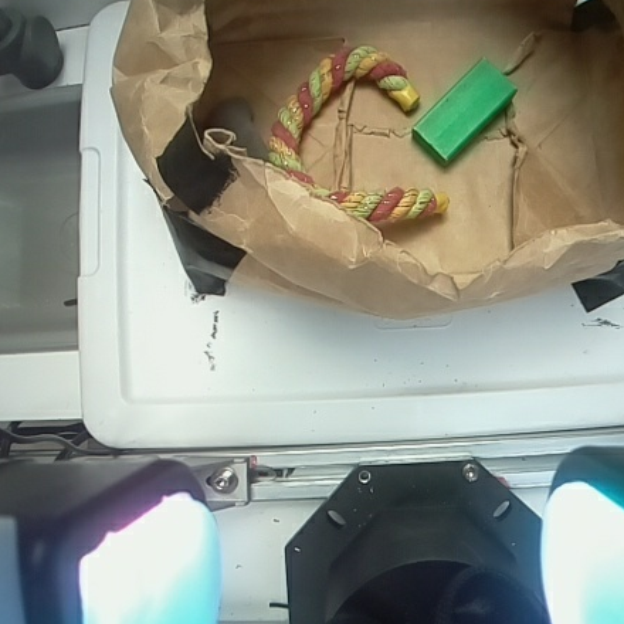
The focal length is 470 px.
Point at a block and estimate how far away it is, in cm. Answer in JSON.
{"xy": [463, 109], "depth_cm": 27.1}
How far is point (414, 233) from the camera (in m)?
0.281
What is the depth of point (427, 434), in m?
0.274
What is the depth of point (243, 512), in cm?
27.5
